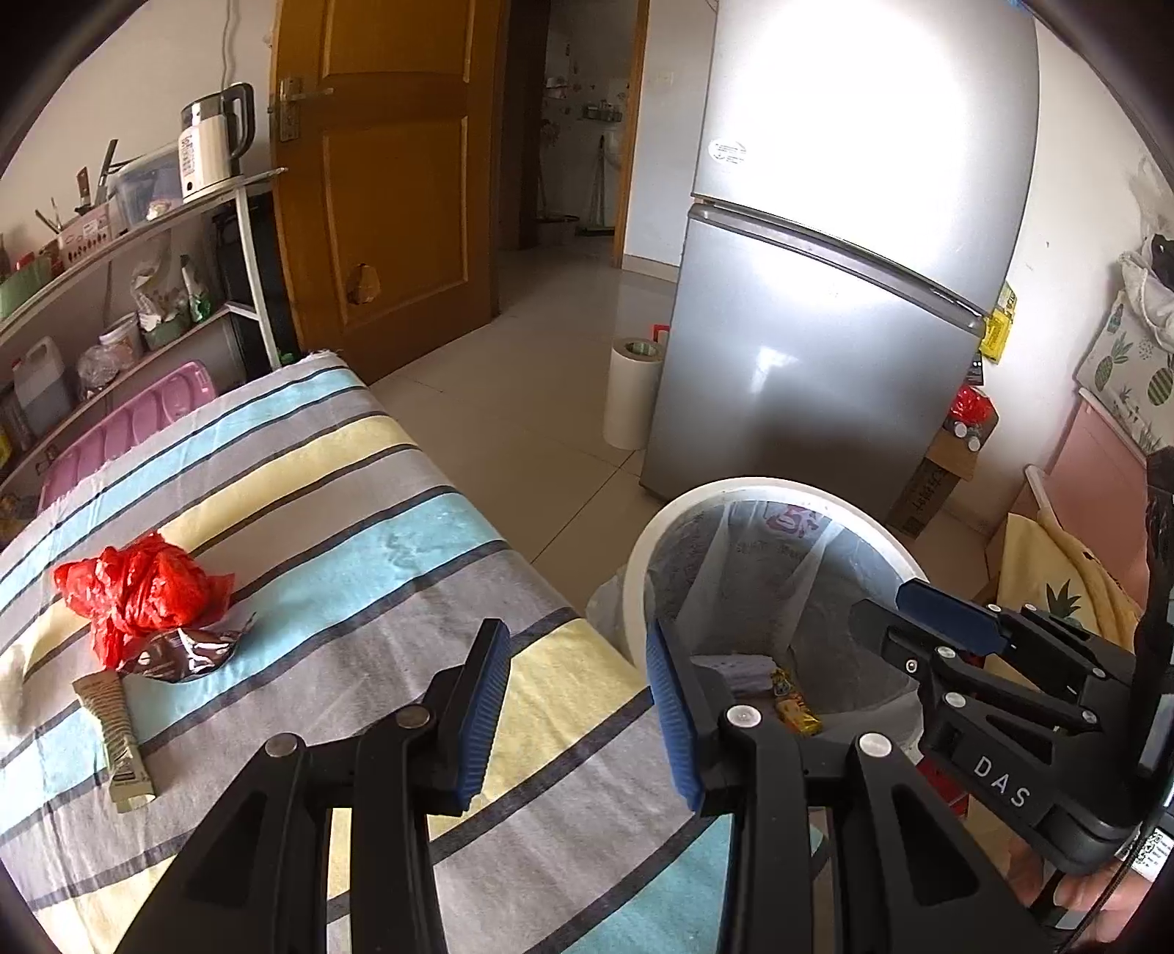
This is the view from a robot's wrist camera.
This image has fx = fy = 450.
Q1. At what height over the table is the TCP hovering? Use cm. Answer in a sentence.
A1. I'd estimate 5.4 cm.

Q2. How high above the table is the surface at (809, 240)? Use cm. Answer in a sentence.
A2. It's 11.6 cm up.

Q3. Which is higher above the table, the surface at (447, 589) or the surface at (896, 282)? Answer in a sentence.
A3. The surface at (896, 282) is higher.

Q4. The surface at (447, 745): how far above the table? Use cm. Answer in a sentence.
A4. Its height is 9.0 cm.

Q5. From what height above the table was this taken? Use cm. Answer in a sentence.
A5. It's 17.1 cm up.

